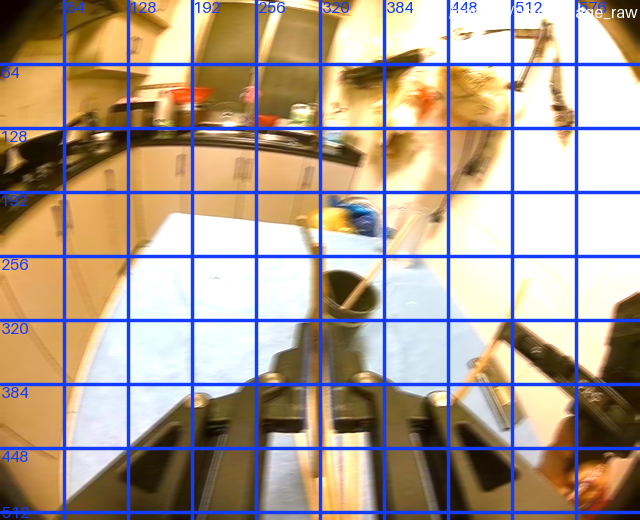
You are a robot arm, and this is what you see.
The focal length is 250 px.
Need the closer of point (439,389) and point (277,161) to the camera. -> point (439,389)
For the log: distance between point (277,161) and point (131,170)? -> 92.4 cm
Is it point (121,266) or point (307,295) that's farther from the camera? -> point (121,266)
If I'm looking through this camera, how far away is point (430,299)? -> 52.2 cm
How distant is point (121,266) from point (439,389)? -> 164.3 cm
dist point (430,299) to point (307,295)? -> 29.1 cm
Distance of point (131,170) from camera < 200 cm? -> yes
